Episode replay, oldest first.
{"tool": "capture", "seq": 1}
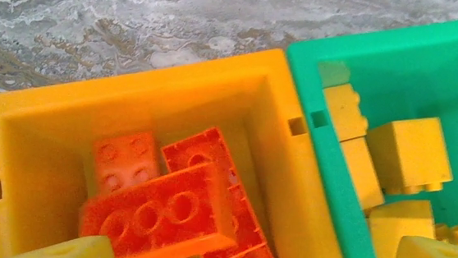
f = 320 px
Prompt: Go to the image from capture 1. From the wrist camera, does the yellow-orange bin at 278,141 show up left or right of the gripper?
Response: Compared with the jaws, the yellow-orange bin at 278,141 is off to the right.

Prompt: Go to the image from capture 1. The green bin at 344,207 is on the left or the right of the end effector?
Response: To line up with the green bin at 344,207, the gripper must shift right.

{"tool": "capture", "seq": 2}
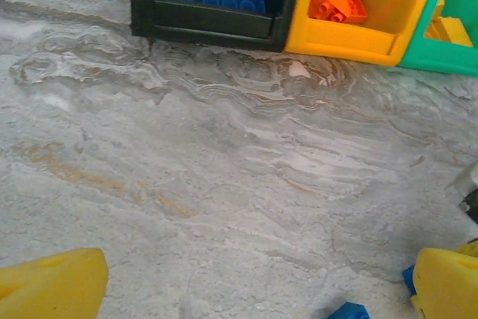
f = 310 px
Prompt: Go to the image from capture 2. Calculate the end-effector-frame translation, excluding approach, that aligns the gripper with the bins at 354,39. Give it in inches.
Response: Aiming the tool tip at the bins at 354,39 without moving forward requires 3.3 in right and 1.7 in up.

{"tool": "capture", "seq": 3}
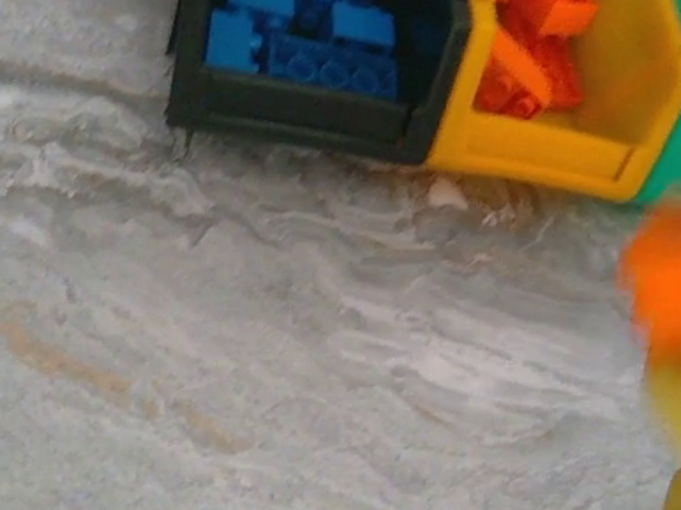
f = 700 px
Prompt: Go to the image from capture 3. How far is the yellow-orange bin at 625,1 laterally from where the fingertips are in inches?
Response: The left-right offset of the yellow-orange bin at 625,1 with respect to the end effector is 6.5 in right.

